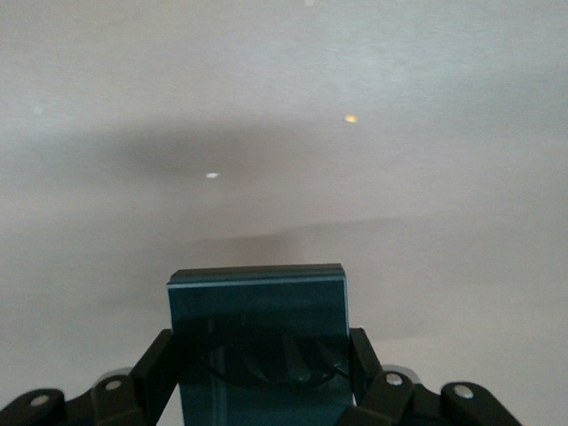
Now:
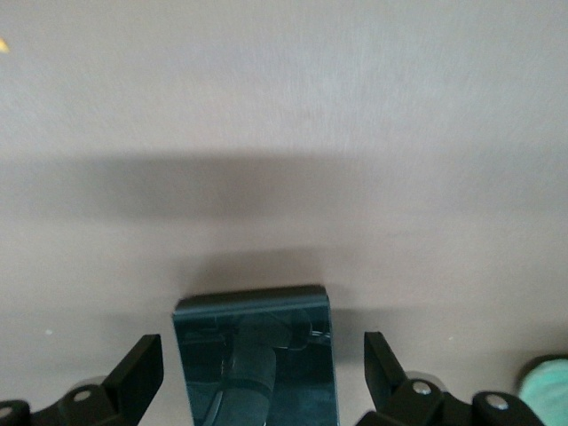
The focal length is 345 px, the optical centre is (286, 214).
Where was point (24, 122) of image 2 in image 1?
[379, 178]
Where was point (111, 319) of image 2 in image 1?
[424, 313]
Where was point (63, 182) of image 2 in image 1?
[403, 218]
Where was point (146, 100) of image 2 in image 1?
[473, 153]
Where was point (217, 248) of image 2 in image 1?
[512, 254]
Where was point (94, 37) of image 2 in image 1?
[440, 111]
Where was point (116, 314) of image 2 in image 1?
[429, 310]
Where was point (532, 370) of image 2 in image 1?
out of view
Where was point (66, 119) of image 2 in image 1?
[411, 172]
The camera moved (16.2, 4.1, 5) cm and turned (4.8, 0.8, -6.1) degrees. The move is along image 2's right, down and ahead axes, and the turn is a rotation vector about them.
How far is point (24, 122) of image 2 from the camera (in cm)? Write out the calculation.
Same point in image 1: (379, 178)
Lens distortion: small
Corrected for the turn = (379, 178) rotated by (-4.8, -0.8, 6.1) degrees = (375, 217)
Disparity in x = 375 - 24 = 351 px
Pixels from centre = 375 - 286 = 89 px
Depth = (focal length * move right - pixels from centre * move ahead) / disparity = (345 * 16.2 - 89 * 5) / 351 = (5589 - 445) / 351 = 5144 / 351 = 14.7 cm
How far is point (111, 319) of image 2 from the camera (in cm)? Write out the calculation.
Same point in image 1: (424, 313)
Lens distortion: small
Corrected for the turn = (424, 313) rotated by (-4.8, -0.8, 6.1) degrees = (409, 359)
Disparity in x = 409 - 111 = 298 px
Pixels from centre = 409 - 286 = 123 px
Depth = (focal length * move right - pixels from centre * move ahead) / disparity = (345 * 16.2 - 123 * 5) / 298 = (5589 - 615) / 298 = 4974 / 298 = 16.7 cm
